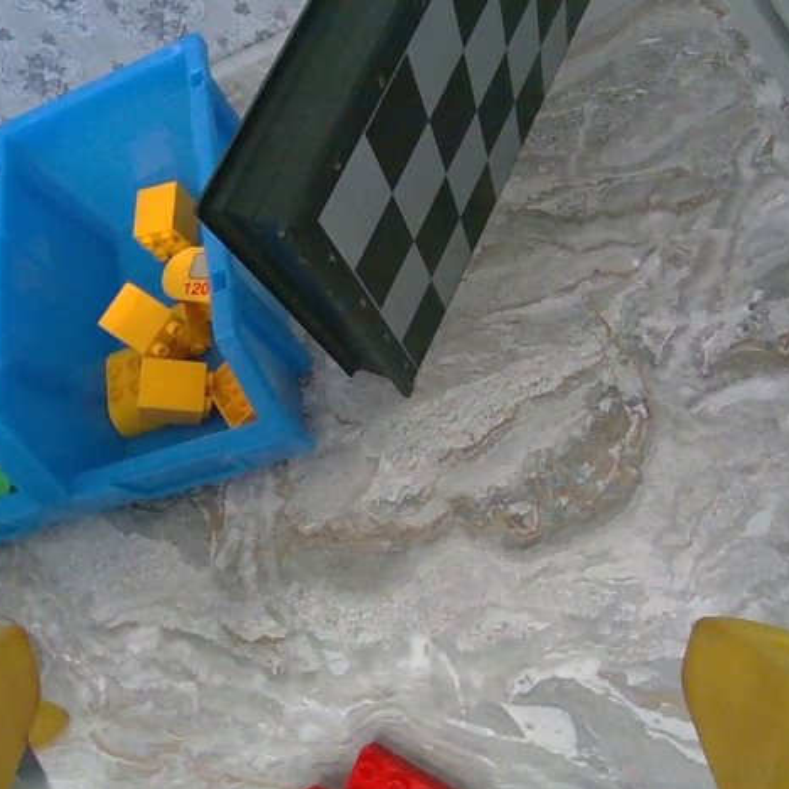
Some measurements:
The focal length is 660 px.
Up or down in the image to point at the checkered board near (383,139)?
=> Head up to aim at the checkered board.
How far off are the gripper fingertips from the yellow brick near (174,397)?
=> roughly 32.3 centimeters
How far to go forward till I'm level with the checkered board?
=> About 22.0 centimeters.
